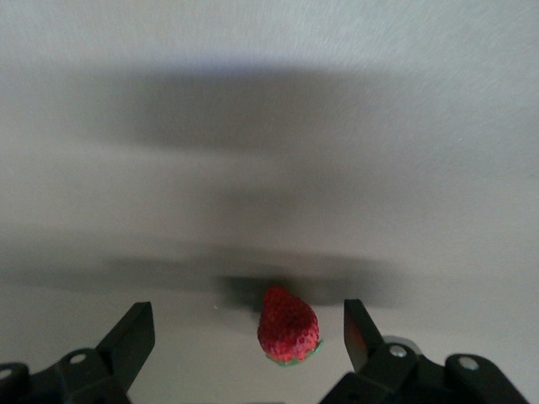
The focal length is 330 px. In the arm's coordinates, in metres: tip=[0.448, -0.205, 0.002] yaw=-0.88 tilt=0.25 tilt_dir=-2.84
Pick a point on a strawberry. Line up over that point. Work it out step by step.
Strawberry: at (289, 323)
Going straight down, the gripper lands at: (252, 312)
Error right in the image: about 0.021 m
Error up in the image: about 0.013 m (measured parallel to the ground, though from here the point appears below the landing spot)
Image right, in the arm's axes = (cos(yaw), sin(yaw)) = (cos(-0.88), sin(-0.88)) = (0.637, -0.771)
Image up, in the arm's axes = (-sin(yaw), cos(yaw)) = (0.771, 0.637)
Move = error right * image right + error up * image up = 0.021 * (0.637, -0.771) + 0.013 * (0.771, 0.637) = (0.023, -0.008) m
New position = tip + move = (0.448, -0.205) + (0.023, -0.008) = (0.471, -0.213) m
Distance to move = sqrt(0.023^2 + (-0.008)^2) = 0.024 m
Lined up before moving (within 0.02 m)? 0.024 >= 0.02, so no
